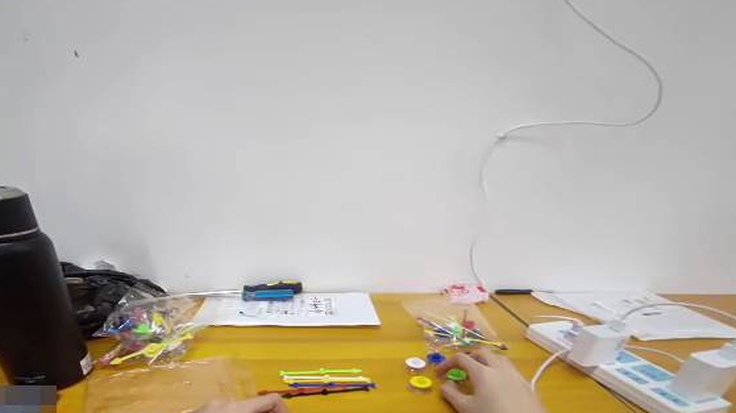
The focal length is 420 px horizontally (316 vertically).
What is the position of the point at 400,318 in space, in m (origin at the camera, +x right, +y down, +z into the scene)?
(0.050, 0.230, 0.618)

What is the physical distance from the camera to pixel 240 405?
0.986 feet

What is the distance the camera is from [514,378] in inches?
14.88

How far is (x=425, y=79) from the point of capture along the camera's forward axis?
66.0 cm

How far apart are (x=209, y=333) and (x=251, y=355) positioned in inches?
3.51

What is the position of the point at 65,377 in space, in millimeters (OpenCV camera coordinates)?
(-325, 240, 367)

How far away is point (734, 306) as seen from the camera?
88.8 centimetres

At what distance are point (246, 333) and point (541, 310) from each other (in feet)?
1.635

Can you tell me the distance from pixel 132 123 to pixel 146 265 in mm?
288

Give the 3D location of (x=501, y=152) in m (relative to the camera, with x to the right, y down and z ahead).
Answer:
(0.196, -0.097, 0.707)

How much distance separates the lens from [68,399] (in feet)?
1.122

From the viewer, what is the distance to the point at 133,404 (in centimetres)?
34.2

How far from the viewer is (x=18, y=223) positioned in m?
0.344

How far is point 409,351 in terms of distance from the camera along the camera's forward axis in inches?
20.59

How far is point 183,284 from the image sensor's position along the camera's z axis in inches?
26.11

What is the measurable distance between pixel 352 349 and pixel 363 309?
0.126m
